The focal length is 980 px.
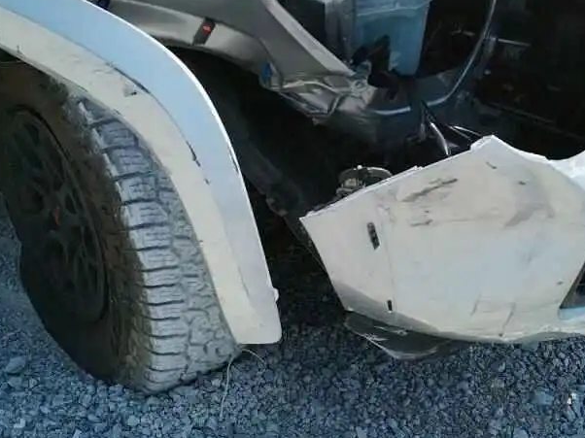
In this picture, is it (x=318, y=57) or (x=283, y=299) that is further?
(x=283, y=299)

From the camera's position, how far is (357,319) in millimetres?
1894

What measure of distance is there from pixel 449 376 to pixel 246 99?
0.87 m

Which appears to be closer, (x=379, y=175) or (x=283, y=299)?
(x=379, y=175)

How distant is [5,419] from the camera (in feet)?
7.32

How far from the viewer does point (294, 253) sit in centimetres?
263

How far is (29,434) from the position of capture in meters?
2.20

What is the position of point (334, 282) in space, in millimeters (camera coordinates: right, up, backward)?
(78, -115, -1812)

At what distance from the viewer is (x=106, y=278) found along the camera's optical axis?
2154 mm

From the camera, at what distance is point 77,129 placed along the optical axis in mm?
1961

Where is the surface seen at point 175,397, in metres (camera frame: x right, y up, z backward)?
(-0.27, -0.41, -2.27)

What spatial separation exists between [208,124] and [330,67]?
24cm

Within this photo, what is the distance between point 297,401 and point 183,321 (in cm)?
36

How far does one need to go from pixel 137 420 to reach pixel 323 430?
1.37 feet

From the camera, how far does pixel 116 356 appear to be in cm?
223

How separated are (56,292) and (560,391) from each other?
3.95ft

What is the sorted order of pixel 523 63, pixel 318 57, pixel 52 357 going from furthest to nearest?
pixel 52 357 > pixel 523 63 > pixel 318 57

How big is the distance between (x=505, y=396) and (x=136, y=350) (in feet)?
2.80

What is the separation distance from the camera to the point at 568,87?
2.02 metres

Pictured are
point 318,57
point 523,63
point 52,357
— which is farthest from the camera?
point 52,357

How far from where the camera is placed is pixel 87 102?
6.38ft

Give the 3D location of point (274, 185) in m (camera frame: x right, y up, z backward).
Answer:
(-0.04, 0.06, -1.90)

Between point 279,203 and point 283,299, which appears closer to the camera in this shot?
point 279,203
